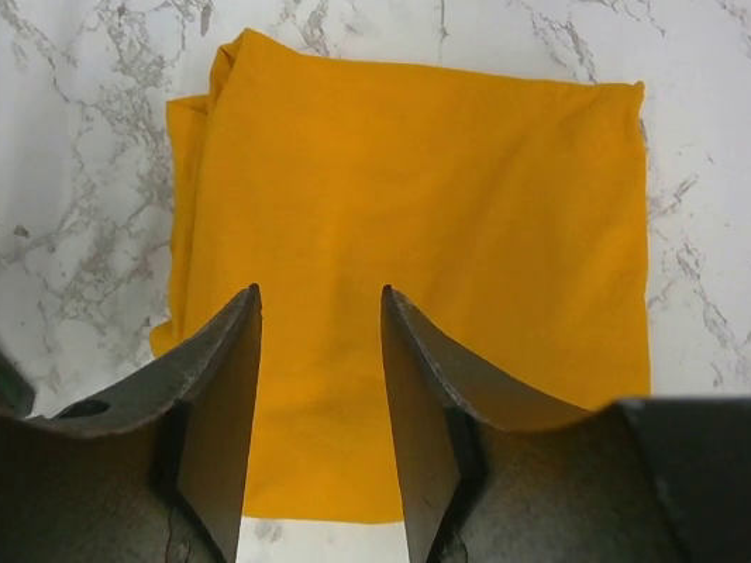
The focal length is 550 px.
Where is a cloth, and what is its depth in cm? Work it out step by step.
Position in the image: (478, 193)
Endpoints: (172, 268), (643, 300)
Size in pixels = √((643 − 172)² + (300 − 268)²) = 472 px
Actual size ≈ 21.8 cm
Depth = focal length × actual size ÷ size in pixels = 550 × 21.8 ÷ 472 = 25.4 cm
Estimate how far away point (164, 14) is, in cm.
31.1
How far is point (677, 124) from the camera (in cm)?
30.4
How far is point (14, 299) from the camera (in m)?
0.28
